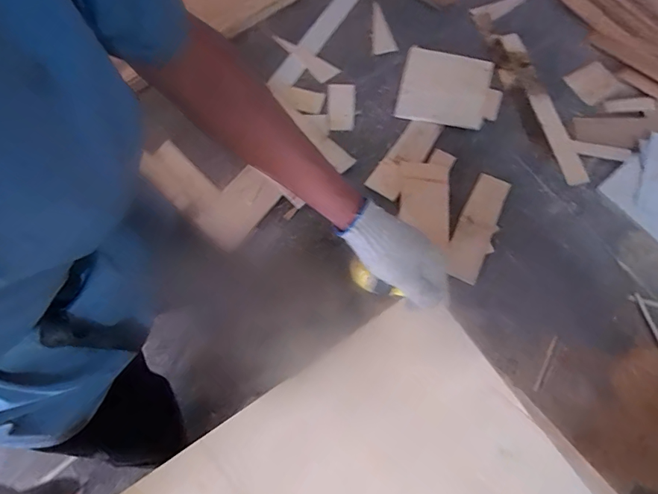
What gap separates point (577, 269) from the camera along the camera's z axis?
1.483 meters

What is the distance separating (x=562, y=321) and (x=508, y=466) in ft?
3.535

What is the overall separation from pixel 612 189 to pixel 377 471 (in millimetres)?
1522

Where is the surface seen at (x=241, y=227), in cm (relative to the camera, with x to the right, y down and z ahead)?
(-32.3, -7.3, 155.2)

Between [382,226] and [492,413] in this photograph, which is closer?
[382,226]

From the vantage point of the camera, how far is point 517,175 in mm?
1593

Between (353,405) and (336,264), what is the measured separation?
922 mm

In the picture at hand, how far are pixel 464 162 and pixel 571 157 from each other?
410 millimetres

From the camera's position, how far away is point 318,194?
0.454 metres

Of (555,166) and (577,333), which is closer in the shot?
(577,333)

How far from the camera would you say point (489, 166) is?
1.608m

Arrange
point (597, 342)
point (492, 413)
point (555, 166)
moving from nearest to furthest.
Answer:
point (492, 413), point (597, 342), point (555, 166)

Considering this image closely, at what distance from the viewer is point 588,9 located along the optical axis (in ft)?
6.635

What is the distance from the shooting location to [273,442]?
53.8cm

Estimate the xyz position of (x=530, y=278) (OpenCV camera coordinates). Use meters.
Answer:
(0.696, 0.110, 1.459)

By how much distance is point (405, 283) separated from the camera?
0.462 meters

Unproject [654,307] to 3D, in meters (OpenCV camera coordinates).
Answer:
(1.104, 0.206, 1.429)

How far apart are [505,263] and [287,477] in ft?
3.952

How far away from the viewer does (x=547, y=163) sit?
5.340 ft

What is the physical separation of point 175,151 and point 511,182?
1.253 m

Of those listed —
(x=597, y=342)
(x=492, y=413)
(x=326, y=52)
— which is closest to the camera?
(x=492, y=413)

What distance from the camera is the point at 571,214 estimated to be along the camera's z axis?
1.547m
